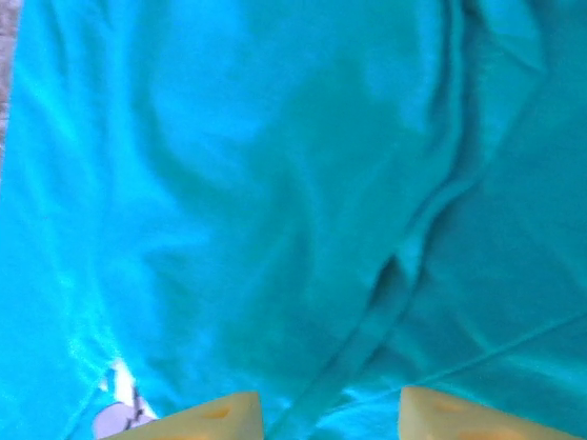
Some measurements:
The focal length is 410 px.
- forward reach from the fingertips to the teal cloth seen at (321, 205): 3.6 cm
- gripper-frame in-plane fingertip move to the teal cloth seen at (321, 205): 0.2 cm to the left and 3.6 cm up
